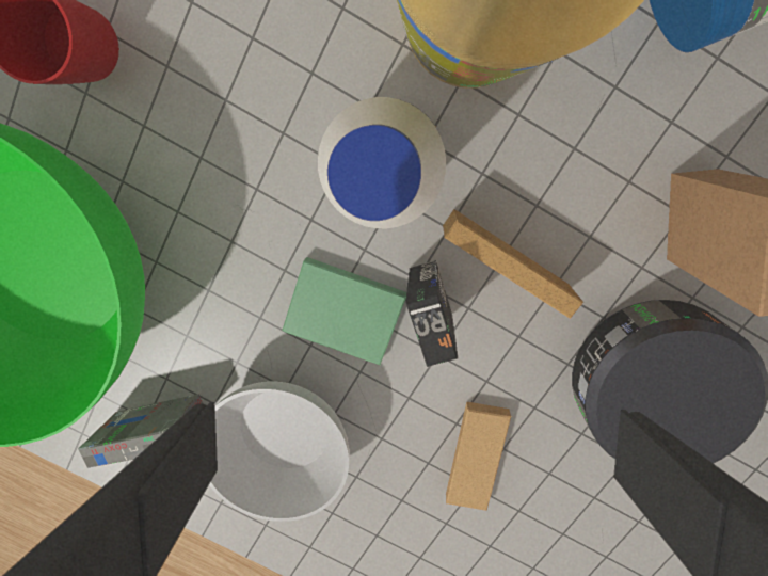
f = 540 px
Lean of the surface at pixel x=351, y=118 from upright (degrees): 29
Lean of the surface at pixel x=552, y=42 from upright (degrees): 25
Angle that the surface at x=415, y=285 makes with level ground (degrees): 90
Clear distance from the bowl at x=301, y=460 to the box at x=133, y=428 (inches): 0.3
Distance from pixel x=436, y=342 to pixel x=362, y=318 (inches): 2.4
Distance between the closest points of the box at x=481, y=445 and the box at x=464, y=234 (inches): 2.7
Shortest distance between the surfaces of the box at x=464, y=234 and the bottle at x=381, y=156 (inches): 0.7
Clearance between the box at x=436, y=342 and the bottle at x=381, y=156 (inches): 1.4
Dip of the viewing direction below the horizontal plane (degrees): 71
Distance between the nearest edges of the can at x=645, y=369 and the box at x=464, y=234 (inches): 1.0
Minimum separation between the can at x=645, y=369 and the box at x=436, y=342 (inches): 2.7
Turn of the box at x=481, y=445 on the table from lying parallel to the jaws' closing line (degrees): 83
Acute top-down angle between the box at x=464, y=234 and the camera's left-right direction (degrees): 32
